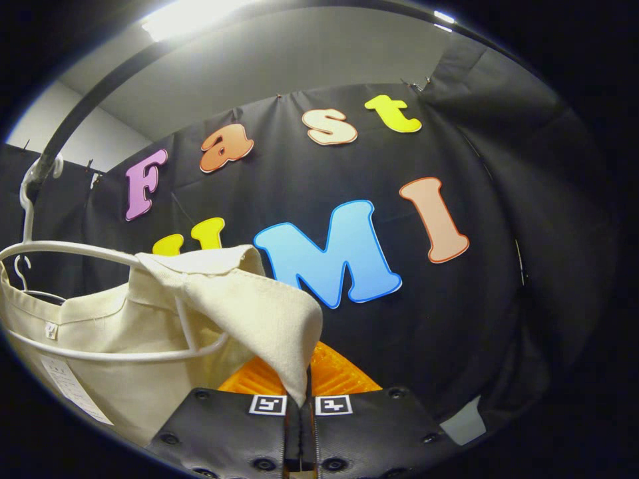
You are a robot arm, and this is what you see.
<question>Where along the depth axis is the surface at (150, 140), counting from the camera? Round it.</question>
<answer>1.42m</answer>
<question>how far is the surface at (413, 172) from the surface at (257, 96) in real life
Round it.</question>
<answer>1.80m</answer>
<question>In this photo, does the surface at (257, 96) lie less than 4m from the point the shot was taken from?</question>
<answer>yes</answer>
